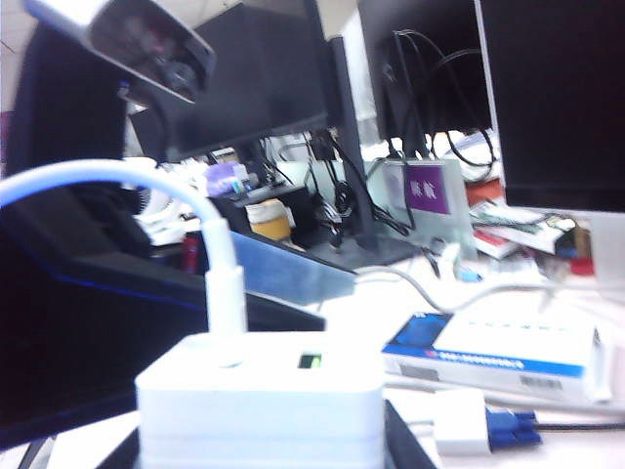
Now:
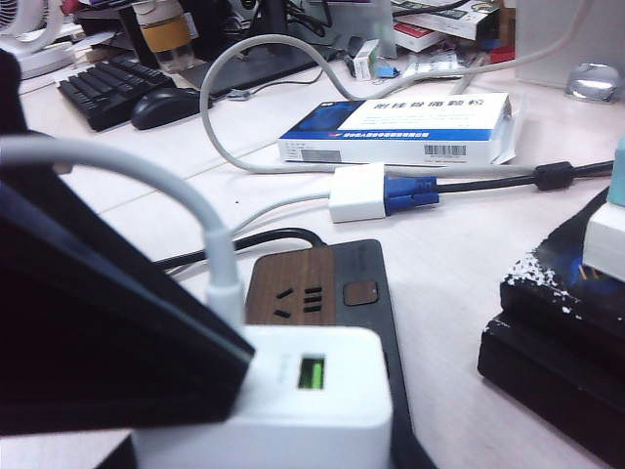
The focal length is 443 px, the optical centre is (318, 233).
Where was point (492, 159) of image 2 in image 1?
[589, 396]
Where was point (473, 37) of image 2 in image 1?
[551, 251]
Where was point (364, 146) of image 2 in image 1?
[461, 369]
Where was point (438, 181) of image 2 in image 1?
[538, 415]
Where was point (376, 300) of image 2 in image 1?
out of view
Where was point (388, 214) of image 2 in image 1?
[492, 450]
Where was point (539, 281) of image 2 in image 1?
out of view
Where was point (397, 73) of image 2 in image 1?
[481, 279]
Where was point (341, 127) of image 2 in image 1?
[436, 345]
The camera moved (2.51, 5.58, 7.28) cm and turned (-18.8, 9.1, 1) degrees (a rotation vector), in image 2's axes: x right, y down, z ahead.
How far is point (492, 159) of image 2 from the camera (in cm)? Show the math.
Same point in image 1: (589, 396)
Lens distortion: small
Without the rotation = (589, 396) rotated by (18.8, -9.1, -1) degrees = (489, 234)
Parallax in y = 234 - 159 = 75 px
Pixels from centre = 234 - 233 = 1 px
Depth = (focal length × move down - pixels from centre × move ahead) / parallax = (443 × 5.58 - 1 × 7.28) / 75 = (2471.94 - 7.28) / 75 = 2464.66 / 75 = 32.9 cm
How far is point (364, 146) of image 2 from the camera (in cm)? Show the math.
Same point in image 1: (461, 369)
Lens distortion: small
Without the rotation = (461, 369) rotated by (18.8, -9.1, -1) degrees = (383, 216)
Parallax in y = 216 - 146 = 70 px
Pixels from centre = 216 - 233 = -17 px
Depth = (focal length × move down - pixels from centre × move ahead) / parallax = (443 × 5.58 - (-17) × 7.28) / 70 = (2471.94 - (-123.76)) / 70 = 2595.7 / 70 = 37.1 cm
